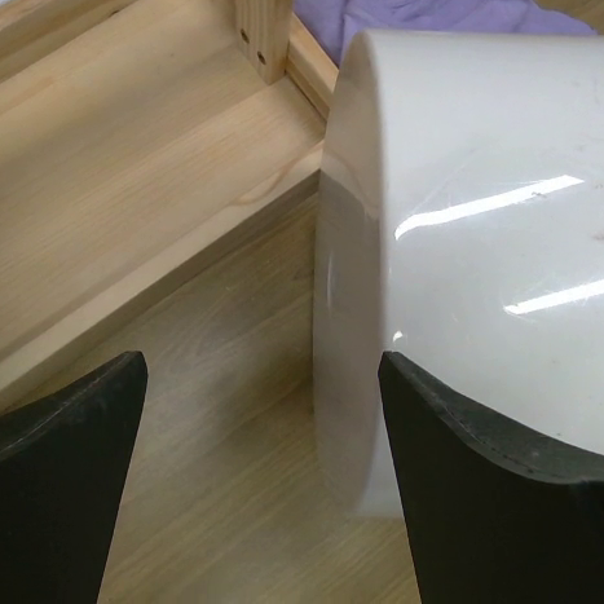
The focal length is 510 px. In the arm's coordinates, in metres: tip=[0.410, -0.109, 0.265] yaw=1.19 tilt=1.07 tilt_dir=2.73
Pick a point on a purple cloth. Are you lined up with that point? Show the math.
Purple cloth: at (335, 9)
Where the gripper would land, going straight down: (259, 386)
Error right in the image ≈ 0.059 m
Error up in the image ≈ 0.295 m
Image right, in the arm's axes = (cos(yaw), sin(yaw)) = (cos(1.19), sin(1.19)) = (0.372, 0.928)
Image up, in the arm's axes = (-sin(yaw), cos(yaw)) = (-0.928, 0.372)
Move = error right × image right + error up × image up = 0.059 × (0.372, 0.928) + 0.295 × (-0.928, 0.372) = (-0.252, 0.164) m
New position = tip + move = (0.410, -0.109) + (-0.252, 0.164) = (0.158, 0.055) m
Distance to move = √((-0.252)² + 0.164²) = 0.301 m
Lined up (within 0.02 m)? 0.301 ≥ 0.02, so no
